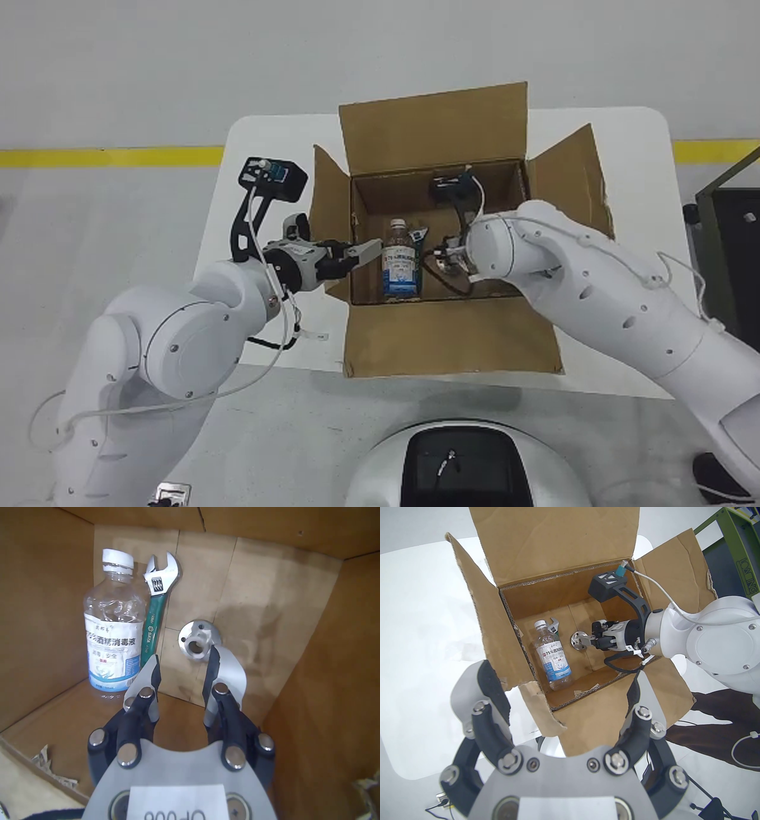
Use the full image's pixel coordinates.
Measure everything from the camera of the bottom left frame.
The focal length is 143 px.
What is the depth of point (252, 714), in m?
0.21
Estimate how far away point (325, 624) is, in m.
0.13
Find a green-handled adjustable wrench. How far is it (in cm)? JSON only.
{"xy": [157, 604], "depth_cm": 17.8}
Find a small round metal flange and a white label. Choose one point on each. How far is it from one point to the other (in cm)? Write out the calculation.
Small round metal flange: at (197, 644), depth ~ 18.6 cm
White label: at (113, 631), depth ~ 14.8 cm
Difference across the image ~ 9.1 cm
Depth difference = 18.6 - 14.8 = 3.8 cm
Straight-line distance = sqrt(difference across the image**2 + depth difference**2) = sqrt(9.1**2 + 3.8**2) = 9.9 cm
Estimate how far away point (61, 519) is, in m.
0.13
